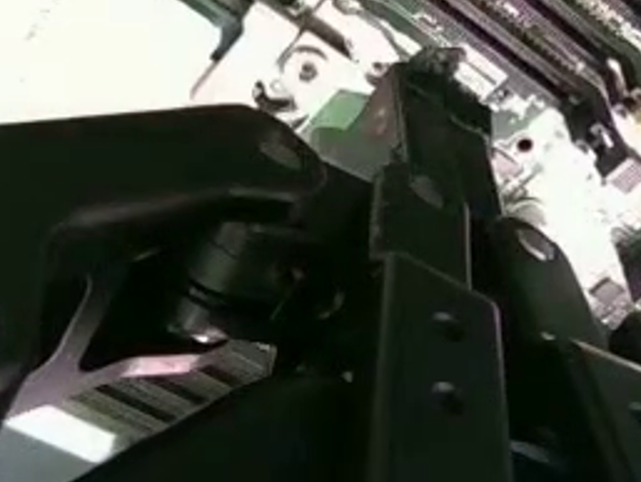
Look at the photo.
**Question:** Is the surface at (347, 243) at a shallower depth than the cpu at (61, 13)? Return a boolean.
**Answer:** True

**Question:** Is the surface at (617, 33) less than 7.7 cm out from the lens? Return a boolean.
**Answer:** False

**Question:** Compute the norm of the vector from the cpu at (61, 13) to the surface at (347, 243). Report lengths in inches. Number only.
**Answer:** 3.0

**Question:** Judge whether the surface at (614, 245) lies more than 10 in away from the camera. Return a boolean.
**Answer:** False

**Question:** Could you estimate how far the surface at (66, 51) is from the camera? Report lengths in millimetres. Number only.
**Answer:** 167

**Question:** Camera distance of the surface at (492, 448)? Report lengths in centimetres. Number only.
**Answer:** 8.2

